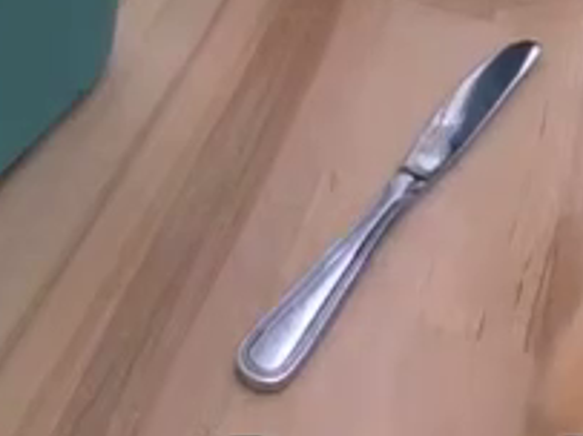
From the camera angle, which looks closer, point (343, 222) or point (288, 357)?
point (288, 357)

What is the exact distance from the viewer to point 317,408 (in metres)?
0.284

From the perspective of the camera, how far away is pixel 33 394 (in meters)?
0.278

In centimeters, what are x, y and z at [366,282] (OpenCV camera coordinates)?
(2.6, 2.3, 32.1)

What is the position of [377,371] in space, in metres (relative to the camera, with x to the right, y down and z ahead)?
(0.028, 0.050, 0.296)

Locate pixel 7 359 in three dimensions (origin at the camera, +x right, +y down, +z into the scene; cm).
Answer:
(-8.7, 4.4, 28.5)

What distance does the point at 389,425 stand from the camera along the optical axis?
283 mm

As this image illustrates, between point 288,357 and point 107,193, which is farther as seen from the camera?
point 107,193

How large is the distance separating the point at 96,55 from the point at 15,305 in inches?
4.14

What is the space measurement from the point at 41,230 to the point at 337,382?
0.114 meters

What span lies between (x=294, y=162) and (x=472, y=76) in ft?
0.306

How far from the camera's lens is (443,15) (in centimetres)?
42.7

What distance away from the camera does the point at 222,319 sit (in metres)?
0.304

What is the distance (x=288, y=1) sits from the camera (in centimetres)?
42.1

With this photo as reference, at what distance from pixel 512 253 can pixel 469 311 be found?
34 mm

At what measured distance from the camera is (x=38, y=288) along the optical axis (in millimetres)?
304

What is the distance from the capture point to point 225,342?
0.298m

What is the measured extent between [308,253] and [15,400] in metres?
0.110

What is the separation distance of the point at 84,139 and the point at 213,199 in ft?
0.179

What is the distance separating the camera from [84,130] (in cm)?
35.4
